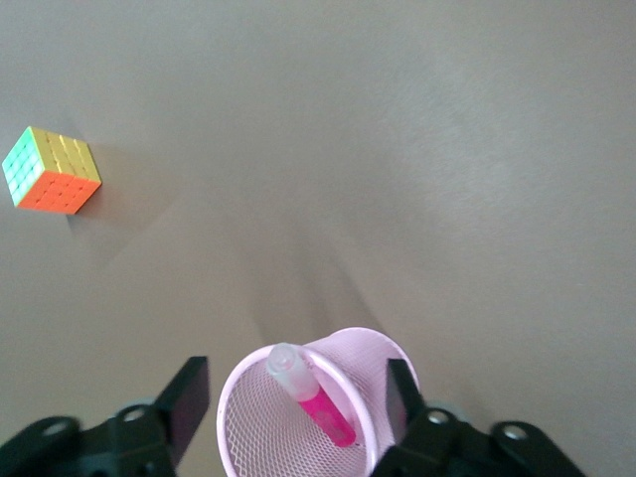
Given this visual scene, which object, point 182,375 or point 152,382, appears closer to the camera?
point 182,375

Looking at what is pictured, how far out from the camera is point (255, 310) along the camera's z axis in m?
0.315

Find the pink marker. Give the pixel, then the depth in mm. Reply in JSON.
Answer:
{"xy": [323, 405], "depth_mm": 208}

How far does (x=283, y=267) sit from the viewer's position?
12.01 inches

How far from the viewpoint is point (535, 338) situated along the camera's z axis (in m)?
0.223

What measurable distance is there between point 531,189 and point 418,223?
70 mm

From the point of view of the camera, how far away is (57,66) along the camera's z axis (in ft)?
1.549

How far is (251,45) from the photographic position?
334mm

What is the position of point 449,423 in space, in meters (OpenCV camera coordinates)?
(0.036, 0.051, 0.107)

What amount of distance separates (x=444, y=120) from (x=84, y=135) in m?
0.399

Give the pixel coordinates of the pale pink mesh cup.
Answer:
[393,350]

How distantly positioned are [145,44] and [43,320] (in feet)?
1.113

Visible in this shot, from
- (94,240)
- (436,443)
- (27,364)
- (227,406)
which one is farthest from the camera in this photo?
(27,364)

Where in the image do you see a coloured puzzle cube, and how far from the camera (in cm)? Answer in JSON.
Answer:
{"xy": [50, 172], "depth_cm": 37.2}

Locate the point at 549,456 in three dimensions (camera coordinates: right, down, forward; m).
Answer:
(0.056, 0.052, 0.093)

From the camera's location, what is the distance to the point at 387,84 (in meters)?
0.275

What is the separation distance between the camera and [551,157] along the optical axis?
22.5 centimetres

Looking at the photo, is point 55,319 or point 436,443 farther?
point 55,319

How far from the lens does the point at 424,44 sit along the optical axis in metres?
0.264

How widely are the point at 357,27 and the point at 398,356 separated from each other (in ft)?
0.791
